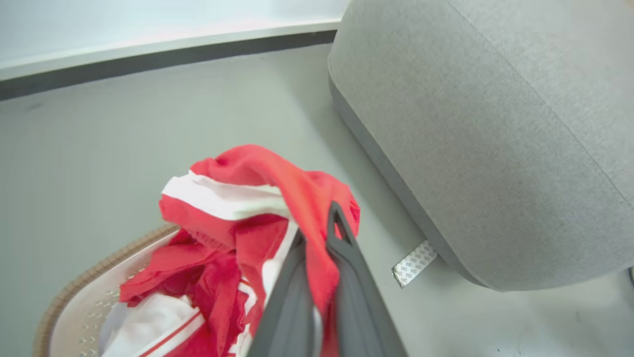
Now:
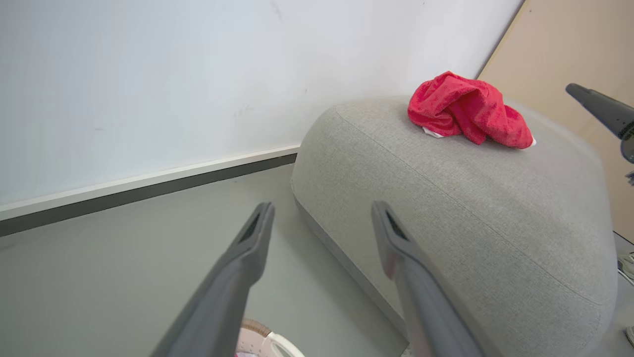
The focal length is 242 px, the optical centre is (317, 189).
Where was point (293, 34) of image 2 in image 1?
out of view
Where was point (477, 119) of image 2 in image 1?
out of view
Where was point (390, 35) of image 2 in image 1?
out of view
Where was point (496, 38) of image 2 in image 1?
out of view
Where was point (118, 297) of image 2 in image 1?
[149, 164]
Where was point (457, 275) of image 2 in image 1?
[509, 178]
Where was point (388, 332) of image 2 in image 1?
[406, 228]
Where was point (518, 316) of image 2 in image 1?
[562, 225]
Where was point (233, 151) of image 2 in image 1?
[261, 17]
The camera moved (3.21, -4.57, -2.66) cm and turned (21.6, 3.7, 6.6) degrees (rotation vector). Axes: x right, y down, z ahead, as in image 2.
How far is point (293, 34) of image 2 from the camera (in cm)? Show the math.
Match in image 1: out of view, so can't triangulate
Estimated depth ≈ 56.0 cm
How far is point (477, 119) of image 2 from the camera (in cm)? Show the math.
Match in image 1: out of view, so can't triangulate
Estimated depth ≈ 38.0 cm
